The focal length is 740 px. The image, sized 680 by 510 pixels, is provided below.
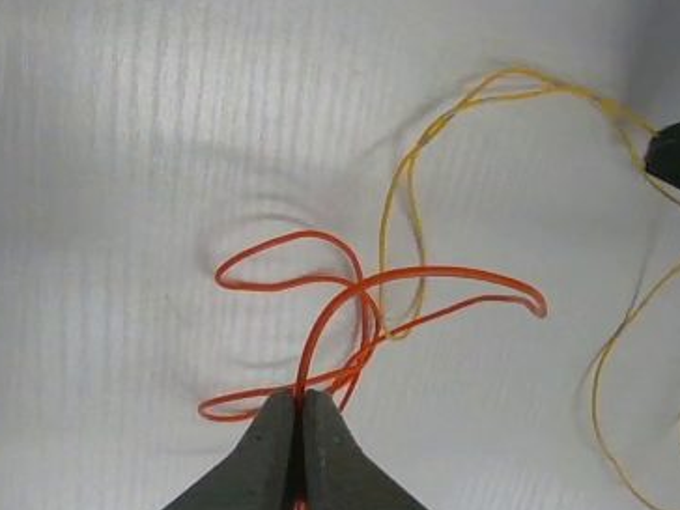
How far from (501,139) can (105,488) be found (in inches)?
6.78

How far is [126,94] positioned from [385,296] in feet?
0.344

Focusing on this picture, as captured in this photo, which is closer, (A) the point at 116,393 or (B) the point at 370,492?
(B) the point at 370,492

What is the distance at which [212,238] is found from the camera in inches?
8.44

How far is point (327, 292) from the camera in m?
0.236

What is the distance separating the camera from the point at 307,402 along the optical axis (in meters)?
0.131

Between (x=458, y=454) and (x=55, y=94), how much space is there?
0.635 ft

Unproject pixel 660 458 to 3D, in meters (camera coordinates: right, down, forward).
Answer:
(0.145, 0.093, 0.331)

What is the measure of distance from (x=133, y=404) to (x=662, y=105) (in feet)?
0.692

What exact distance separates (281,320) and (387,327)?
39 mm

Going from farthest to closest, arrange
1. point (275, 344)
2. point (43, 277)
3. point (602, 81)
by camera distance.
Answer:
point (602, 81) → point (275, 344) → point (43, 277)

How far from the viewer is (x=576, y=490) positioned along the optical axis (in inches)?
12.43

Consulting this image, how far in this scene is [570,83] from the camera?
251mm

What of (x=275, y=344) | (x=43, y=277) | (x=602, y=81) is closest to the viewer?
(x=43, y=277)

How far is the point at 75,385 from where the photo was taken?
21.0cm

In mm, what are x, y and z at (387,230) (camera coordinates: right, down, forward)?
(14, -7, 238)

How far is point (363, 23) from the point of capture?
0.215 meters

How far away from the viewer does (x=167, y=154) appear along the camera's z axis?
20.2 cm

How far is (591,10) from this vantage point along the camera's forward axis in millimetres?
246

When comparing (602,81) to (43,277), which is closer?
(43,277)

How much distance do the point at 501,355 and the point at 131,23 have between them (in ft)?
0.565

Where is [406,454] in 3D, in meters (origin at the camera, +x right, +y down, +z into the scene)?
(0.024, 0.076, 0.270)

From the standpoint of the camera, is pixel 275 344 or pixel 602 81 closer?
pixel 275 344
